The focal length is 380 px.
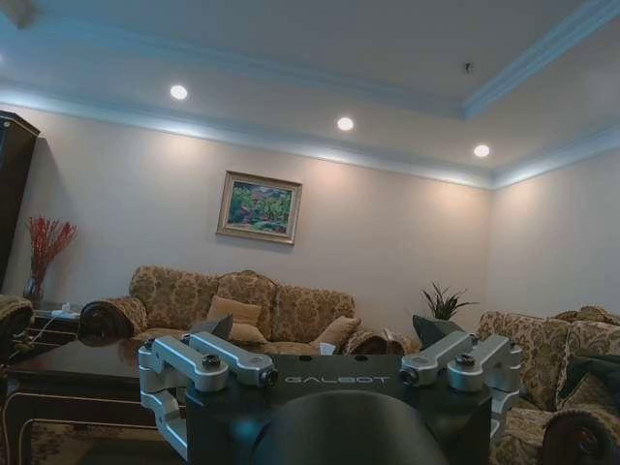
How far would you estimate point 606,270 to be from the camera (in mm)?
2826

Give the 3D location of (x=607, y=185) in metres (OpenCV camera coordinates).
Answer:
(2.369, -0.393, 2.939)

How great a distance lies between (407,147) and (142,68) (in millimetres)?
2647

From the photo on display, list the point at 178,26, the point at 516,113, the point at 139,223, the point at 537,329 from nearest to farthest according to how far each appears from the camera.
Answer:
the point at 537,329 → the point at 178,26 → the point at 516,113 → the point at 139,223

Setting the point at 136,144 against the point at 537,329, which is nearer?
the point at 537,329

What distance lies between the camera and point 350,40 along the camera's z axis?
258.5 centimetres

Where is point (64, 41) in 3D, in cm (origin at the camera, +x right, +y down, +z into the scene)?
(-182.4, -147.7, 285.3)

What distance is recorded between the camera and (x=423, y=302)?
4058mm

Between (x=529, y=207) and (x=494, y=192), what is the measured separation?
2.135ft

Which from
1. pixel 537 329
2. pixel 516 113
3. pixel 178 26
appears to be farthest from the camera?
pixel 516 113

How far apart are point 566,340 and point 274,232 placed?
258.0 centimetres

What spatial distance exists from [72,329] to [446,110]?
339.4 cm

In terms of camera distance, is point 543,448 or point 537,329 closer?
point 543,448

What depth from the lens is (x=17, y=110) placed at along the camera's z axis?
3.62 m

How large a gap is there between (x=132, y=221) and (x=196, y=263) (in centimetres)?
73.4

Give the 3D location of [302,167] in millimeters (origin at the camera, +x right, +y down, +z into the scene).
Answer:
(-25, -726, 4032)

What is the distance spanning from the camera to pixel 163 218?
12.209 feet

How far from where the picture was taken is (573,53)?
2.29 metres

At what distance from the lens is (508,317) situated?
2.63m

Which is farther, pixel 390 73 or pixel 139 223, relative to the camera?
pixel 139 223

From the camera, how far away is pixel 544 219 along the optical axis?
353.0 centimetres

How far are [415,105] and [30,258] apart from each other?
12.129 feet

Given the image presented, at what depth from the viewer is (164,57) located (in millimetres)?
2863
